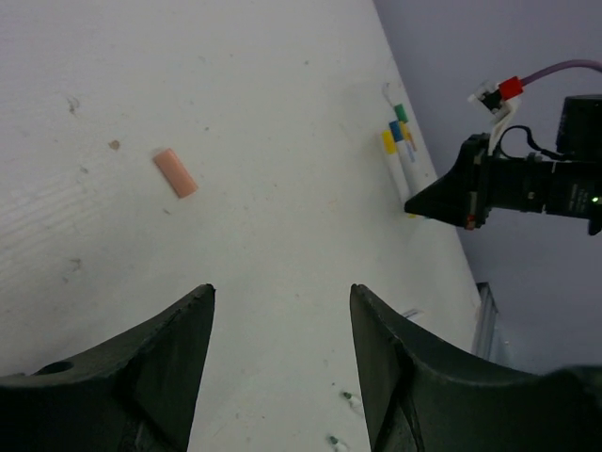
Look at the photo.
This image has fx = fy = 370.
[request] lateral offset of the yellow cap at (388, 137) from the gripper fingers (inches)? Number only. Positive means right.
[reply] +4.8
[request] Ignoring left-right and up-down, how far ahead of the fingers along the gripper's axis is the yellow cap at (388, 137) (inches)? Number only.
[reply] 13.8
